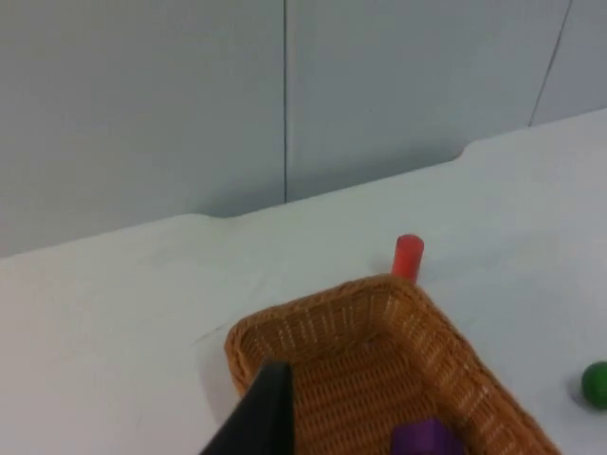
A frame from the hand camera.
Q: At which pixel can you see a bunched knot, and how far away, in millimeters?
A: not in view
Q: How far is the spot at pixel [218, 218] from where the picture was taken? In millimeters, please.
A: 751 millimetres
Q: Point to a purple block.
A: [427, 439]
